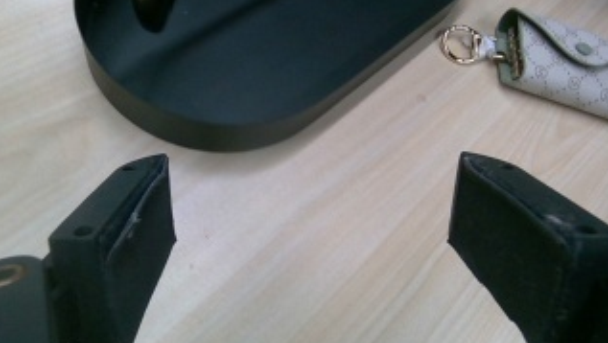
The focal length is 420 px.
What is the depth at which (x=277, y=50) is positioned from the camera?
25.1cm

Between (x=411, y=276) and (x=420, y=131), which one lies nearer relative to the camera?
(x=411, y=276)

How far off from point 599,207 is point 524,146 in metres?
0.06

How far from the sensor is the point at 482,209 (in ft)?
0.30

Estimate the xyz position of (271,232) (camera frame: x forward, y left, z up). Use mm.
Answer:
(204, 16, -30)

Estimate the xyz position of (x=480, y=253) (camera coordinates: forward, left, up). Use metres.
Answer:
(0.094, -0.038, -0.018)

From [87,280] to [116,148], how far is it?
0.487 ft

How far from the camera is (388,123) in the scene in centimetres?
25.2

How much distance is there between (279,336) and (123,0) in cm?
20.4

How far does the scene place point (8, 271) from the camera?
2.49 inches

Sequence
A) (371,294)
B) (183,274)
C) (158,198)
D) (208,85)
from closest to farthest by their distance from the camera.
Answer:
(158,198), (183,274), (371,294), (208,85)

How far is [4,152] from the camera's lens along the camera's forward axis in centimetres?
18.3

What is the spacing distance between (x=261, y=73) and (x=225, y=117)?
38 millimetres

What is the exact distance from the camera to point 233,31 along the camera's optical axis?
248 mm

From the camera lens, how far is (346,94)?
24.5 centimetres

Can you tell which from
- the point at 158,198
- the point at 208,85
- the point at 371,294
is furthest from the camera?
the point at 208,85

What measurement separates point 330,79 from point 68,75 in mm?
147

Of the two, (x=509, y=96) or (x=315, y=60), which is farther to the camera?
(x=509, y=96)

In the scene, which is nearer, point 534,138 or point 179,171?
point 179,171

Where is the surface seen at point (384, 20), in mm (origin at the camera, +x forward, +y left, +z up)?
(287, -55, 104)

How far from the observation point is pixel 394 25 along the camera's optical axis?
0.29 metres

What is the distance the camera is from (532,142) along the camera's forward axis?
0.907 feet

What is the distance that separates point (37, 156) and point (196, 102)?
82 millimetres
